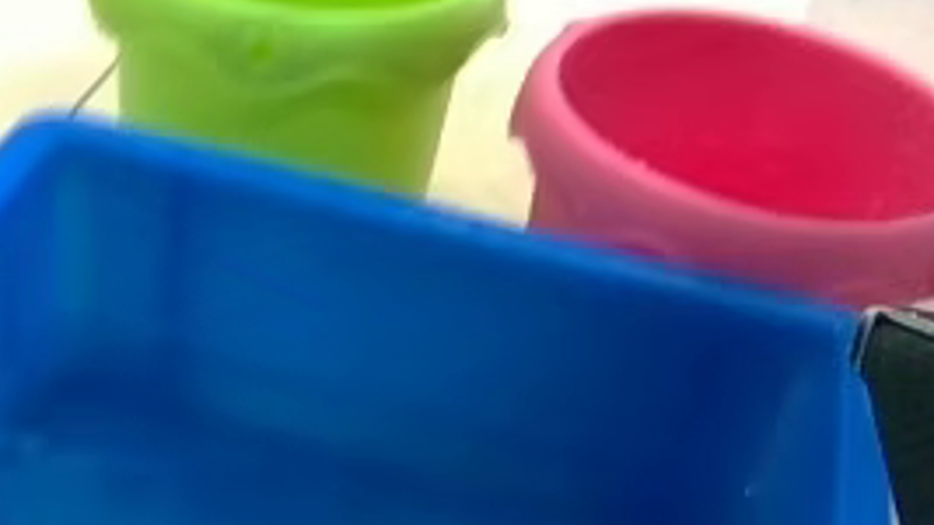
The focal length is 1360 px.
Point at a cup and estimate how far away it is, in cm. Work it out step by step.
Location: (316, 57)
Edge pixels: (121, 98), (502, 20)
Span in pixels = √((502 - 121)² + (98 - 20)²) = 389 px
Real span ≈ 10.0 cm
Depth = focal length · real span / span in pixels = 1360 · 10.0 / 389 = 35.0 cm
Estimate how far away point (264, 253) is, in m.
0.304
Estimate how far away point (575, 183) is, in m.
0.302
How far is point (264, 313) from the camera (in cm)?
31.2
